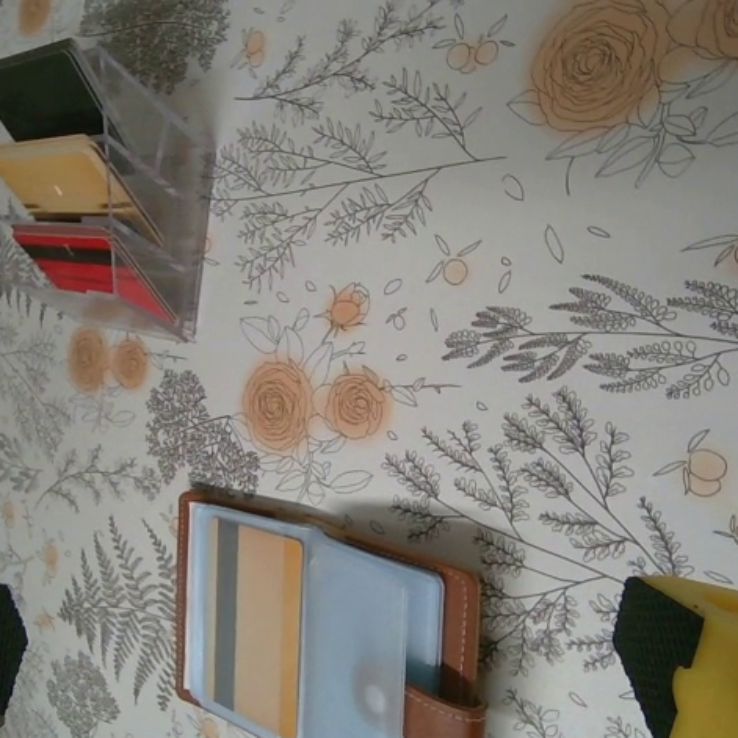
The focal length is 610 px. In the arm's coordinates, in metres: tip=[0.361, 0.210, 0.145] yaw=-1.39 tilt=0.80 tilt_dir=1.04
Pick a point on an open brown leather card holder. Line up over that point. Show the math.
Open brown leather card holder: at (453, 619)
Going straight down, the gripper lands at: (566, 499)
Gap right in the image ≈ -0.032 m
Gap up in the image ≈ -0.039 m
Image right, in the arm's axes = (cos(yaw), sin(yaw)) = (cos(-1.39), sin(-1.39)) = (0.180, -0.984)
Image up, in the arm's axes = (-sin(yaw), cos(yaw)) = (0.984, 0.180)
Move = gap right · image right + gap up · image up = -0.032 · (0.180, -0.984) + (-0.039) · (0.984, 0.180) = (-0.044, 0.024) m
Target = tip + move = (0.361, 0.210) + (-0.044, 0.024) = (0.317, 0.234) m
Distance to move = √((-0.044)² + 0.024²) = 0.050 m
Lined up before the move (within 0.02 m)? 0.050 ≥ 0.02, so no
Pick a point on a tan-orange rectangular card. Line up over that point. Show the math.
Tan-orange rectangular card: at (259, 627)
Going straight down, the gripper lands at: (566, 499)
Gap right in the image ≈ -0.125 m
Gap up in the image ≈ -0.062 m
Image right, in the arm's axes = (cos(yaw), sin(yaw)) = (cos(-1.39), sin(-1.39)) = (0.180, -0.984)
Image up, in the arm's axes = (-sin(yaw), cos(yaw)) = (0.984, 0.180)
Move = gap right · image right + gap up · image up = -0.125 · (0.180, -0.984) + (-0.062) · (0.984, 0.180) = (-0.084, 0.112) m
Target = tip + move = (0.361, 0.210) + (-0.084, 0.112) = (0.277, 0.322) m
Distance to move = √((-0.084)² + 0.112²) = 0.140 m
Lined up before the move (within 0.02 m)? 0.140 ≥ 0.02, so no
